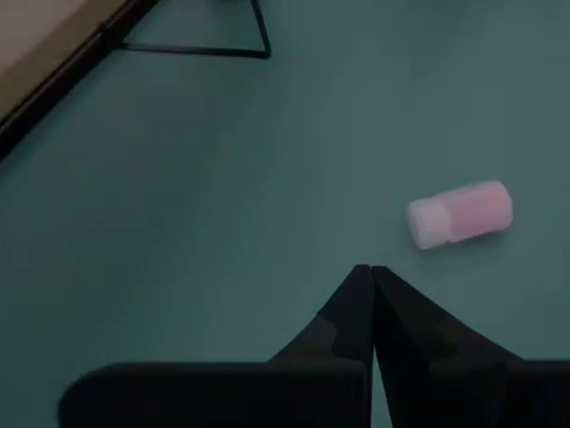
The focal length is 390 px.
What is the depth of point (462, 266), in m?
0.249
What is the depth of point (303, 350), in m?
0.061
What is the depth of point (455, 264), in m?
0.250
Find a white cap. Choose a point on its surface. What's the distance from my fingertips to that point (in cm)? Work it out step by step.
Where the fingertips would meet: at (372, 284), depth: about 11.0 cm
White cap: at (430, 224), depth: about 24.0 cm
Forward = object depth - fingertip depth = 24.0 - 11.0 = 13.0 cm
Right of the fingertips: about 4.8 cm
Down from the fingertips: about -1.5 cm
Straight-line distance = sqrt(forward^2 + right^2 + down^2) = sqrt(13.0^2 + 4.8^2 + (-1.5)^2) = 13.9 cm
